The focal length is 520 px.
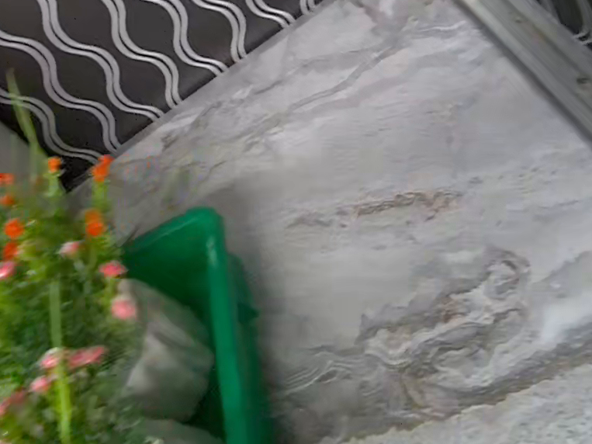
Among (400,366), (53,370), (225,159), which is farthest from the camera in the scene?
(225,159)

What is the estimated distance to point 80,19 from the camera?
0.455m

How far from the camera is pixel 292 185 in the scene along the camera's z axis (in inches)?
15.71

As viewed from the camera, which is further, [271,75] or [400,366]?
[271,75]

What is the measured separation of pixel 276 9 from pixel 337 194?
0.714 feet

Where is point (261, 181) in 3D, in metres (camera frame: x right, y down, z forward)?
(-0.028, -0.031, 0.415)

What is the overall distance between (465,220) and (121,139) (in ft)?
1.220

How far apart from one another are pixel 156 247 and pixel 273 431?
0.135 m

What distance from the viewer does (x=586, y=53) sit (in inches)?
15.02

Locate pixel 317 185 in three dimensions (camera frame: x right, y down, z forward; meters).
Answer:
(0.016, -0.026, 0.388)

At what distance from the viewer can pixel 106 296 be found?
21.7cm

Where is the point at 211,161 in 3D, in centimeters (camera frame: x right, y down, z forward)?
(-7.4, -5.0, 44.9)

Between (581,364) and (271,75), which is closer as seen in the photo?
(581,364)

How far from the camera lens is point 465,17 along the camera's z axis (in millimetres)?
397

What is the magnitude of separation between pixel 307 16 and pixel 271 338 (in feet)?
0.953

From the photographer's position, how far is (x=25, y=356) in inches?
9.06

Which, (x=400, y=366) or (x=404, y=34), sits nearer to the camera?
(x=400, y=366)

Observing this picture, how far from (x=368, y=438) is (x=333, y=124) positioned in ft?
0.709

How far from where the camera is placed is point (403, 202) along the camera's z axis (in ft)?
1.152

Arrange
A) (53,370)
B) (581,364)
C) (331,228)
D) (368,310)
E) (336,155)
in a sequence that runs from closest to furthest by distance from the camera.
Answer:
(53,370) < (581,364) < (368,310) < (331,228) < (336,155)

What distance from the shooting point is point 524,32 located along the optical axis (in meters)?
0.398

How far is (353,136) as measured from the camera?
39.4 cm

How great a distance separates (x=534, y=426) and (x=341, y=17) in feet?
1.104
